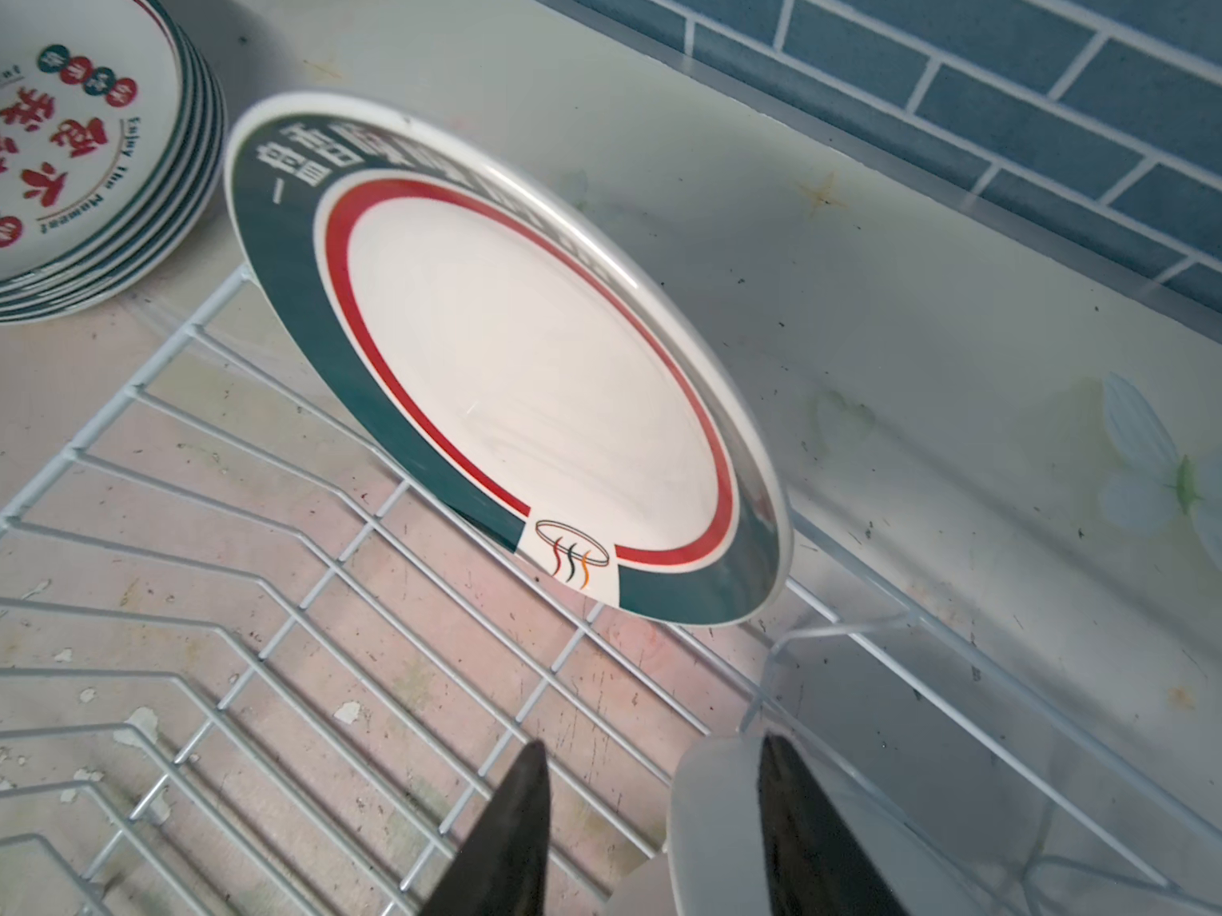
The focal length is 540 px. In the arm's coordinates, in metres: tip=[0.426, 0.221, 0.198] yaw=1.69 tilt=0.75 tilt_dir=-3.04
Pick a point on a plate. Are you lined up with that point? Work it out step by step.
Plate: at (515, 361)
Going straight down, the gripper lands at: (638, 676)
Offset right in the picture ≈ -0.039 m
Offset up in the picture ≈ 0.097 m
Picture right, in the arm's axes = (cos(yaw), sin(yaw)) = (cos(1.69), sin(1.69)) = (-0.119, 0.993)
Picture up, in the arm's axes = (-sin(yaw), cos(yaw)) = (-0.993, -0.119)
Move = offset right · picture right + offset up · picture up = -0.039 · (-0.119, 0.993) + 0.097 · (-0.993, -0.119) = (-0.092, -0.050) m
New position = tip + move = (0.426, 0.221) + (-0.092, -0.050) = (0.334, 0.171) m
Distance to move = √((-0.092)² + (-0.050)²) = 0.105 m
Lined up (within 0.02 m)? 0.105 ≥ 0.02, so no
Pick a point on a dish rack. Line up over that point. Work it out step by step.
Dish rack: at (232, 738)
Going straight down, the gripper lands at: (638, 676)
Offset right in the picture ≈ -0.195 m
Offset up in the picture ≈ -0.024 m
Picture right, in the arm's axes = (cos(yaw), sin(yaw)) = (cos(1.69), sin(1.69)) = (-0.119, 0.993)
Picture up, in the arm's axes = (-sin(yaw), cos(yaw)) = (-0.993, -0.119)
Move = offset right · picture right + offset up · picture up = -0.195 · (-0.119, 0.993) + (-0.024) · (-0.993, -0.119) = (0.047, -0.191) m
New position = tip + move = (0.426, 0.221) + (0.047, -0.191) = (0.473, 0.030) m
Distance to move = √(0.047² + (-0.191)²) = 0.197 m
Lined up before the move (within 0.02 m)? 0.197 ≥ 0.02, so no
